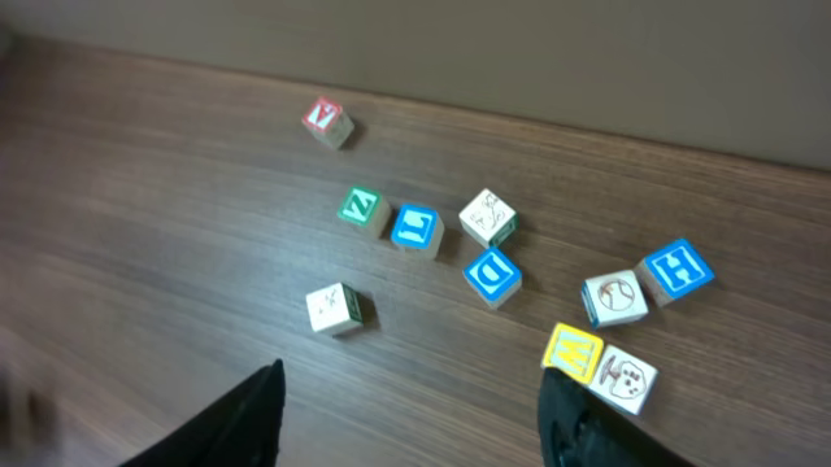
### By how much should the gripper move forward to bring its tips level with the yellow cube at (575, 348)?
13.8 cm

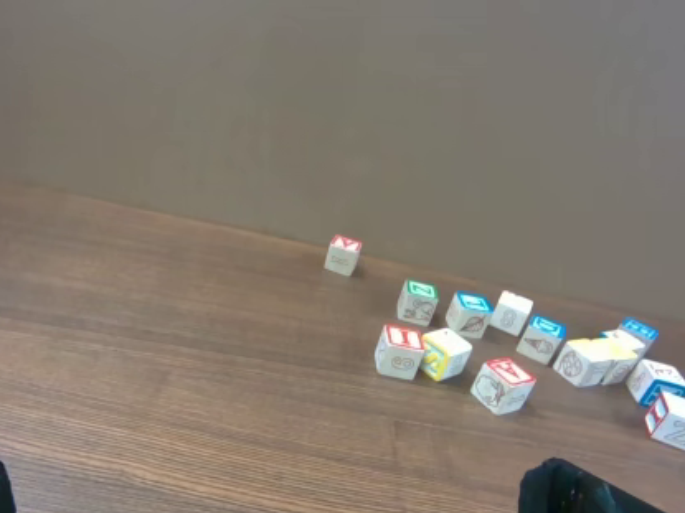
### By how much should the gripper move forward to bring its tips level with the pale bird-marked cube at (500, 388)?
26.8 cm

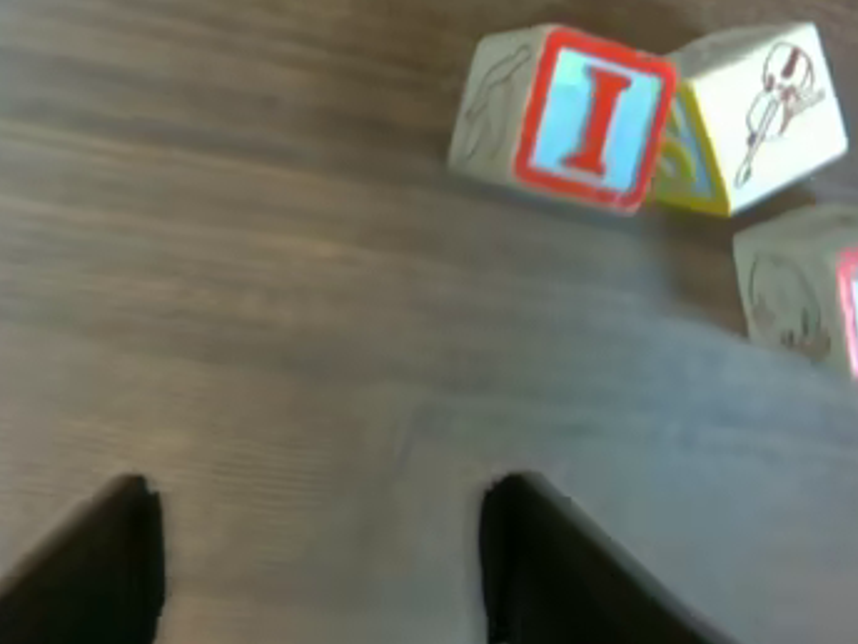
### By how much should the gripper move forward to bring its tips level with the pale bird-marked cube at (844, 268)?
8.0 cm

